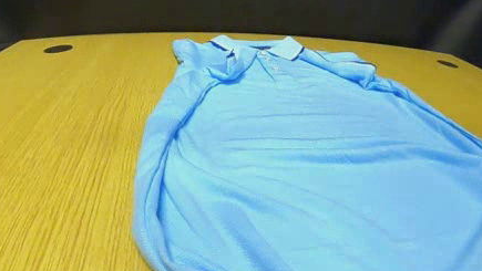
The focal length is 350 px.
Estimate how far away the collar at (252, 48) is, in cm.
55.0
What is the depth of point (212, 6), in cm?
66.1
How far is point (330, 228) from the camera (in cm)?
20.4
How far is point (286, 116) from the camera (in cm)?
33.3
